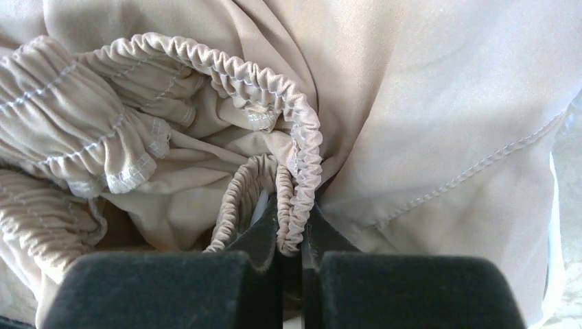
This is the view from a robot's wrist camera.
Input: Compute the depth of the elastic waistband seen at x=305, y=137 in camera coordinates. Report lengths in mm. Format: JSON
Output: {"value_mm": 107}
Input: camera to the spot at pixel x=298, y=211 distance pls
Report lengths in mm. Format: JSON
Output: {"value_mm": 103}
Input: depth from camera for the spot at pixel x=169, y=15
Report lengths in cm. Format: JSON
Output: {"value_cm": 12.2}
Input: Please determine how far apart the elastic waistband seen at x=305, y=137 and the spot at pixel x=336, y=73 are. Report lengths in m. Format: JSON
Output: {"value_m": 0.034}
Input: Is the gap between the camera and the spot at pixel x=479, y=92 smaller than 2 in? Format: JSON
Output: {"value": false}
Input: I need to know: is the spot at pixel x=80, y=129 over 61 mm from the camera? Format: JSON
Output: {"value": true}
